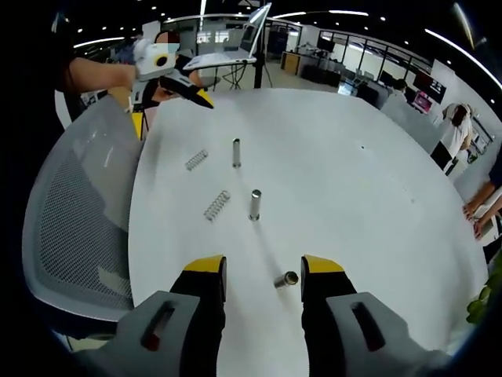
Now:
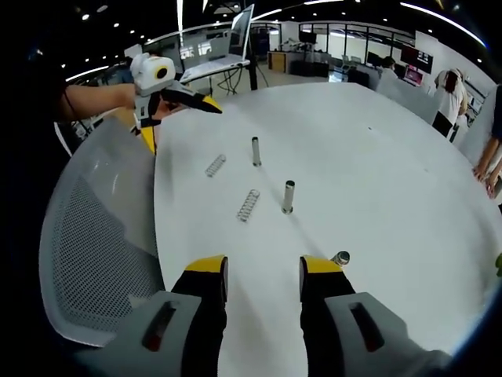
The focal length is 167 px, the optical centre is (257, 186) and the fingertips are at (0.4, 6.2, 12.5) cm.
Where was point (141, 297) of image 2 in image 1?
[109, 269]
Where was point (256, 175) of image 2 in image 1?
[232, 176]
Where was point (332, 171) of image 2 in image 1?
[310, 185]
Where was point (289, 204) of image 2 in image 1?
[256, 212]
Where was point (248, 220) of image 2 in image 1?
[214, 219]
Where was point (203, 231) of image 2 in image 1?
[172, 222]
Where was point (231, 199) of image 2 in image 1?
[202, 196]
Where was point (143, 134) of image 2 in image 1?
[133, 119]
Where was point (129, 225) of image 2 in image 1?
[108, 202]
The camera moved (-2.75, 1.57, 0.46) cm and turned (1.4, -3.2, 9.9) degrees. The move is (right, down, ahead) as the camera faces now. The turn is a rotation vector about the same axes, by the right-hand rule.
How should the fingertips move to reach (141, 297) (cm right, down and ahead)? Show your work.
Same point in image 1: (109, 269)
Lens distortion: too large to triangulate
Depth ~ 14.7 cm
Right of the camera ~ -16.0 cm
Down from the camera ~ 15.3 cm
From the fingertips = (right, down, depth) - fingertips = (-16.0, 15.3, 14.7) - (0.4, 6.2, 12.5) = (-16.4, 9.1, 2.2) cm
Between the fingers? no
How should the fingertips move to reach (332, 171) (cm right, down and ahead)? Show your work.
Same point in image 1: (310, 185)
Lens distortion: too large to triangulate
Depth ~ 28.9 cm
Right of the camera ~ 14.1 cm
Down from the camera ~ -2.7 cm
From the fingertips = (right, down, depth) - fingertips = (14.1, -2.7, 28.9) - (0.4, 6.2, 12.5) = (13.7, -8.9, 16.4) cm
Between the fingers? no
